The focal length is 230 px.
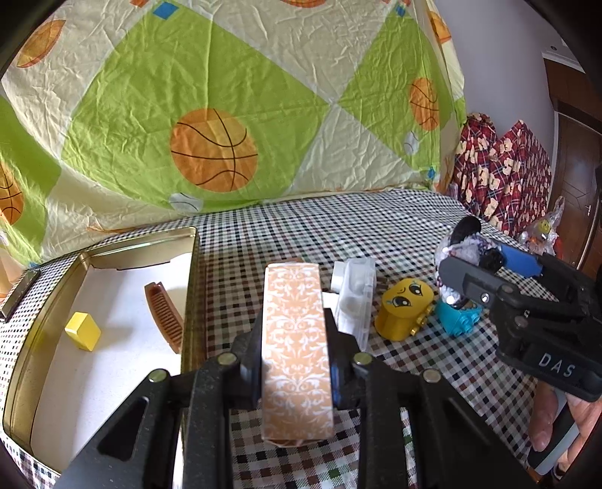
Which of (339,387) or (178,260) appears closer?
(339,387)

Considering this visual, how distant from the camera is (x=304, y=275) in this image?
103 millimetres

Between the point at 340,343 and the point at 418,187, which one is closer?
the point at 340,343

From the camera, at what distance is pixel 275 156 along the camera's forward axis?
15.77 inches

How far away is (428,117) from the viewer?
18.28 inches

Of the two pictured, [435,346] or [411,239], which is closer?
[435,346]

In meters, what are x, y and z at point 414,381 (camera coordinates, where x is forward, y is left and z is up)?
(0.067, -0.044, -0.046)

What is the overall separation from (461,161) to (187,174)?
2.723 ft

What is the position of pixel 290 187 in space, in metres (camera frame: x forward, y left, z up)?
(0.447, 0.008, 0.141)

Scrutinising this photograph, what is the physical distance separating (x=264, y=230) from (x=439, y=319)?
0.285 meters

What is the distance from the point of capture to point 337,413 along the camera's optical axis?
0.130 metres

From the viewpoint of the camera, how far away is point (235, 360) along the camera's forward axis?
77 millimetres

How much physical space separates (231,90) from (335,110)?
0.208m

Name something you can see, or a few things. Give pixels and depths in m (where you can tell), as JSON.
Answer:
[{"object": "comb", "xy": [166, 316], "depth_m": 0.184}, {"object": "tin", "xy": [190, 286], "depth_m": 0.176}, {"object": "block", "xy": [83, 331]}, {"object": "box", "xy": [297, 350], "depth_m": 0.081}]

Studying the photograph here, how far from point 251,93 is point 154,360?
0.411 meters

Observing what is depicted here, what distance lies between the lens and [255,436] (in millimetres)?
115

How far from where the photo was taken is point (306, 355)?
80 millimetres

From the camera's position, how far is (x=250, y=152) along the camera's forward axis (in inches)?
14.89
